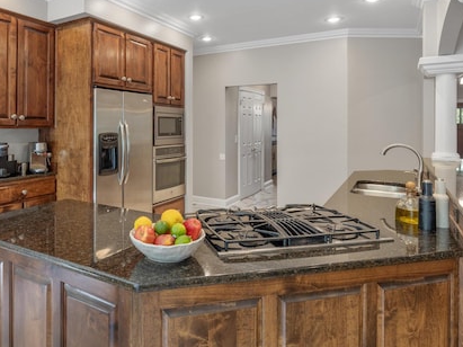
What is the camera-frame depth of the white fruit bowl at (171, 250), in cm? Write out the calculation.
Edge pixels: (129, 237), (204, 239)
Physical span across the line of sight ≈ 25.8 cm
Span in pixels = √((204 - 129)² + (239 - 237)²) = 75 px
Focal length ≈ 360 px
Depth = focal length · physical span / span in pixels = 360 · 25.8 / 75 = 123.8 cm
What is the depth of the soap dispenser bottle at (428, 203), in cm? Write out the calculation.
Edge pixels: (427, 179), (427, 232)
Physical span across the line of sight ≈ 23.7 cm
Span in pixels = 232 - 179 = 53 px
Depth = focal length · physical span / span in pixels = 360 · 23.7 / 53 = 161.0 cm
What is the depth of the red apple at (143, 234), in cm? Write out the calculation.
Edge pixels: (133, 235), (156, 235)
Physical span across the line of sight ≈ 7.9 cm
Span in pixels = 156 - 133 = 23 px
Depth = focal length · physical span / span in pixels = 360 · 7.9 / 23 = 123.7 cm
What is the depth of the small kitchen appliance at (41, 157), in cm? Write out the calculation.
Edge pixels: (39, 141), (39, 173)
Physical span across the line of sight ≈ 31.8 cm
Span in pixels = 173 - 141 = 32 px
Depth = focal length · physical span / span in pixels = 360 · 31.8 / 32 = 357.8 cm
